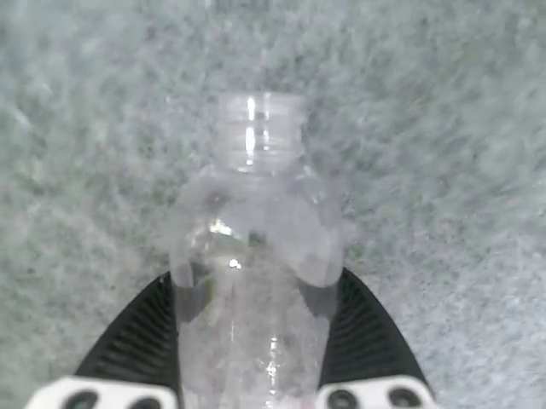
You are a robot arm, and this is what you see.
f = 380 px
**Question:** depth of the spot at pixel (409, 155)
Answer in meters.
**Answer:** 0.109 m

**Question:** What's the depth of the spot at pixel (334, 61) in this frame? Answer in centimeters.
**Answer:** 9.8 cm

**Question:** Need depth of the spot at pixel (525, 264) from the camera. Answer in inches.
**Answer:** 5.0 in

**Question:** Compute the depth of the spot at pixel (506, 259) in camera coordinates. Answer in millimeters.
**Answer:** 125 mm

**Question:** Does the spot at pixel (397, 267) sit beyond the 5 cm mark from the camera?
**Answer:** yep

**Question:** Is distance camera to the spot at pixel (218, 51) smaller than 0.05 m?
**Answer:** nope

